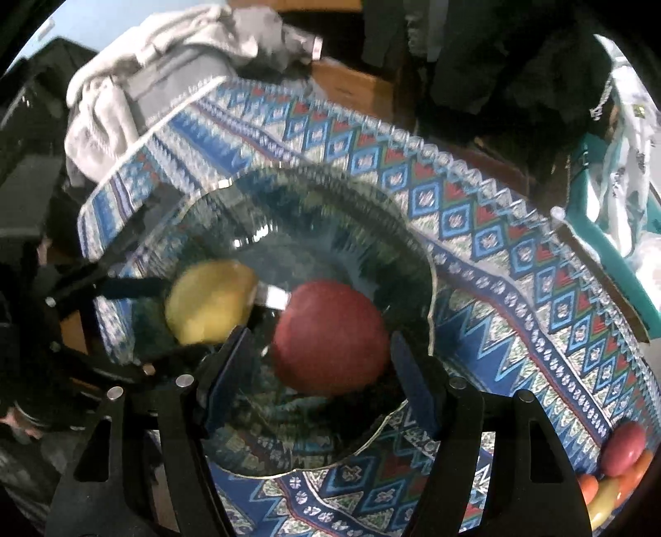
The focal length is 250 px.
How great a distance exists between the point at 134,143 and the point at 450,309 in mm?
541

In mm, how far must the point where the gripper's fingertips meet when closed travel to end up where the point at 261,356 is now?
89

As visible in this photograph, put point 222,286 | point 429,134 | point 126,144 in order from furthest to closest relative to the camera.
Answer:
1. point 429,134
2. point 126,144
3. point 222,286

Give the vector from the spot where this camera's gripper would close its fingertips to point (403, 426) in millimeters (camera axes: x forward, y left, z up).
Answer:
(5, -52, -66)

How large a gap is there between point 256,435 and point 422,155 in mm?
294

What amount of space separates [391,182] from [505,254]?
4.87 inches

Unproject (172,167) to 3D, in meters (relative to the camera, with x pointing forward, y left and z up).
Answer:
(0.311, 0.218, 0.148)

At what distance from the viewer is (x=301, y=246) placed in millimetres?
227

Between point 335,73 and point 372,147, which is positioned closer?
point 372,147

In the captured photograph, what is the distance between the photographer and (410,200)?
8.55 inches

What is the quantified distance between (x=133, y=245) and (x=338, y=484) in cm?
33.5

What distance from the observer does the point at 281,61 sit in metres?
0.53

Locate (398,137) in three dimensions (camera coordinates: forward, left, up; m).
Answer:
(0.236, -0.084, 0.137)

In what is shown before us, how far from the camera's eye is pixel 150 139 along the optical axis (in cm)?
34.0

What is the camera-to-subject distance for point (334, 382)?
0.380 ft

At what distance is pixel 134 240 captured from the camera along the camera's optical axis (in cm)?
26.7

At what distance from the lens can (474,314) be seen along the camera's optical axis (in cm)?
15.3

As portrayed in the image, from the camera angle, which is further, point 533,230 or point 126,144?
point 126,144

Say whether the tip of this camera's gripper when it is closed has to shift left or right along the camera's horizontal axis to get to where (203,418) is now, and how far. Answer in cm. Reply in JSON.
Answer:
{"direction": "left", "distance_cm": 3.5}

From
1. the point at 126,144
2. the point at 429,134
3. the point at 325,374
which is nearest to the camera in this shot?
the point at 325,374

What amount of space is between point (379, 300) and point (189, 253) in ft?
0.66

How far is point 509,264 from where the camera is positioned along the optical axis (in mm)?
157

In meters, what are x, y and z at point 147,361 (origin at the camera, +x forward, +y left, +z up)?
(0.112, 0.097, -0.053)

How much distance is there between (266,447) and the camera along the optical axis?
0.16 m

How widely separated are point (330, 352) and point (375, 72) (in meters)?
0.73

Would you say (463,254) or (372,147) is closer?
(463,254)

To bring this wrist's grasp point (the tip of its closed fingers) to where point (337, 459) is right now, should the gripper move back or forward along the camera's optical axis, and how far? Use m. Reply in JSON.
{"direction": "back", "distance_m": 0.020}
